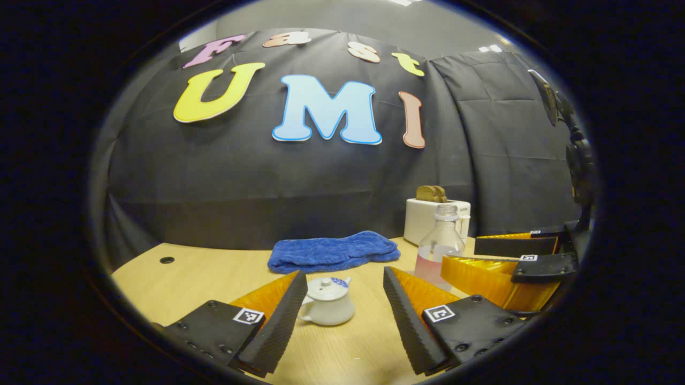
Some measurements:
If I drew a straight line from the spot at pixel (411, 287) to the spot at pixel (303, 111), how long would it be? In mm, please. roughly 600 mm
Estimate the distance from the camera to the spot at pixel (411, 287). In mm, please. roughly 98 mm
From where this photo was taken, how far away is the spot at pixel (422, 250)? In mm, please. roughly 196 mm
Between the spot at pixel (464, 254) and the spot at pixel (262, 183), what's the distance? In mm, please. roughly 674 mm
